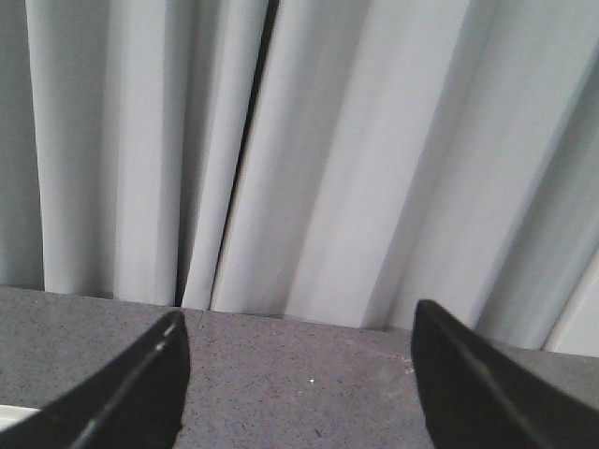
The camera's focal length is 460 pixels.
Query: Pick the farther one: point (251, 38) or point (280, 198). Use a full sentence.
Result: Between point (280, 198) and point (251, 38), the one that lies farther from the camera is point (280, 198).
Query: Pick the farther one: point (168, 387) or point (261, 179). Use a full sentence.
Result: Between point (261, 179) and point (168, 387), the one that lies farther from the camera is point (261, 179).
Query: Pick the farther one: point (40, 231) or point (142, 117). Use a full sentence.
Result: Between point (142, 117) and point (40, 231), the one that lies farther from the camera is point (40, 231).
Query: What distance is point (548, 185) from the camera at? Use a full sentence.
Result: Relative to the camera, point (548, 185) sits at a depth of 63.9 cm.
Query: What's the distance between point (261, 179) and point (251, 38)? Use a full sentence.
Result: The straight-line distance between point (261, 179) and point (251, 38) is 17.0 cm.
